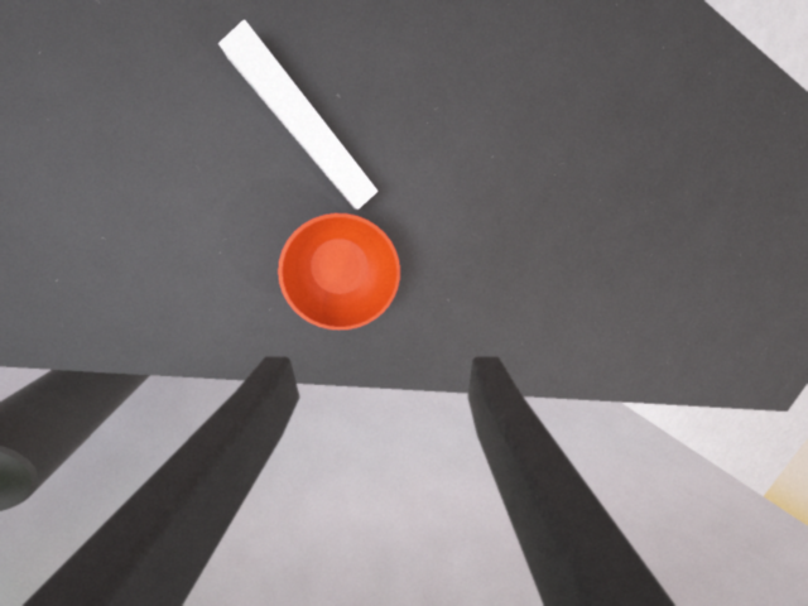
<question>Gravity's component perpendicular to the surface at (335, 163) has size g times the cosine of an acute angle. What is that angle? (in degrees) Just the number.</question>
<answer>0</answer>
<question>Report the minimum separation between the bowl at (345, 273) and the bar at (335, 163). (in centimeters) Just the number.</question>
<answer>1.1</answer>
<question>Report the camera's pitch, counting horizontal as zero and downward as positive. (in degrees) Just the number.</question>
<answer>65</answer>
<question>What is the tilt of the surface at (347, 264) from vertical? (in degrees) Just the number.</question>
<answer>90</answer>
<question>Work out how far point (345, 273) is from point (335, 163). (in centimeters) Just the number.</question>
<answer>10.9</answer>
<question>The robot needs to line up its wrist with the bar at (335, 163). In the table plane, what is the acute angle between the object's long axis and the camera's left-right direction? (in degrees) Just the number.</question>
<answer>51</answer>
